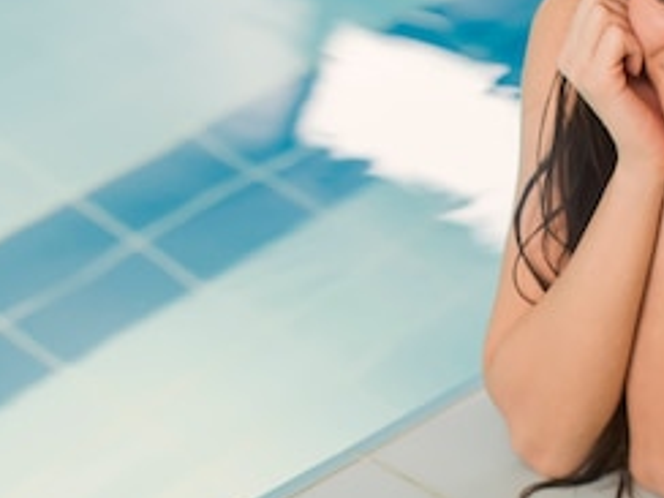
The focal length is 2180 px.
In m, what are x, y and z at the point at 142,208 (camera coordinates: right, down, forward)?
(-0.38, -0.08, 4.34)

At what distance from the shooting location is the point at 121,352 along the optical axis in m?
3.98

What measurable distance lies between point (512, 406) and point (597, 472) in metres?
0.16

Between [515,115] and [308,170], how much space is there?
532 millimetres

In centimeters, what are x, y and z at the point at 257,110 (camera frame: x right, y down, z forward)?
(-16, -30, 469)

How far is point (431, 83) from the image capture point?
15.9 feet

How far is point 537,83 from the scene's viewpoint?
302 cm

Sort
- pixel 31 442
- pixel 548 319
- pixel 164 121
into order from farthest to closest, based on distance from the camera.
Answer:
1. pixel 164 121
2. pixel 31 442
3. pixel 548 319

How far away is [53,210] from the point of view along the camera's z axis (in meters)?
4.35

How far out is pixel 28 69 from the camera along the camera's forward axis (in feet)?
15.9

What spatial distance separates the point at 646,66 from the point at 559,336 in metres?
0.39

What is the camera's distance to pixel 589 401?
9.65 ft

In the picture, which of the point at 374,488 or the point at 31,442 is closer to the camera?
the point at 374,488

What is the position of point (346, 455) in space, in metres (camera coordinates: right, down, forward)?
(0.02, 0.30, 3.16)

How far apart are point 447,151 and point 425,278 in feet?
1.53

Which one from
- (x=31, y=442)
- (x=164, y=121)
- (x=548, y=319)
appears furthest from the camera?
(x=164, y=121)

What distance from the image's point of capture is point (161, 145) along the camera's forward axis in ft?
14.9

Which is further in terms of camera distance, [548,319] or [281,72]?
[281,72]

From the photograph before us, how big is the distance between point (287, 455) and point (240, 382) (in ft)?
0.67

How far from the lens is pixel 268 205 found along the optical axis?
172 inches

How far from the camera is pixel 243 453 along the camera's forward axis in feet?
12.4

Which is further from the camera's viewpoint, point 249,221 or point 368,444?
point 249,221

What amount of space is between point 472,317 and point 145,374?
0.65m
